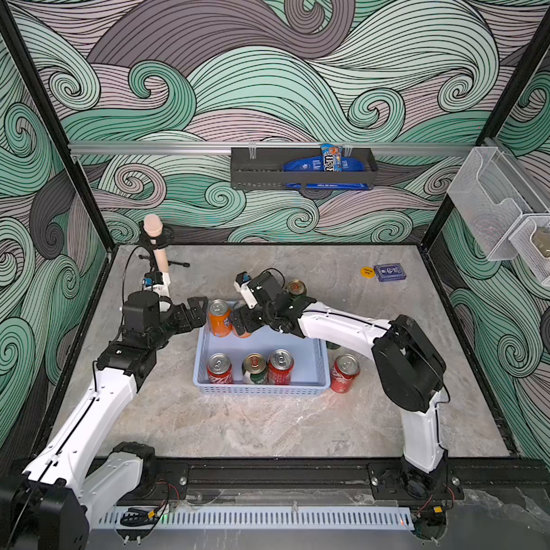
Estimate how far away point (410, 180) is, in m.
1.08
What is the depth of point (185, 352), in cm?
96.2
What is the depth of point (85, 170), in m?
1.05
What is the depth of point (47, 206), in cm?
91.5
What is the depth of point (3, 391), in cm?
74.7
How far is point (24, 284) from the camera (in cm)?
82.2
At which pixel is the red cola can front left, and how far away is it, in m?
(219, 366), 0.809 m
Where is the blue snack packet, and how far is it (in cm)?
(332, 158), 91.9 cm
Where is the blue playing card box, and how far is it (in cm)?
(393, 271), 113.3 cm
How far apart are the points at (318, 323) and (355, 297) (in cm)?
49.4
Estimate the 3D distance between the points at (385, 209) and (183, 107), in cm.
74.2
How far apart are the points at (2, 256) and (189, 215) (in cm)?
59.3
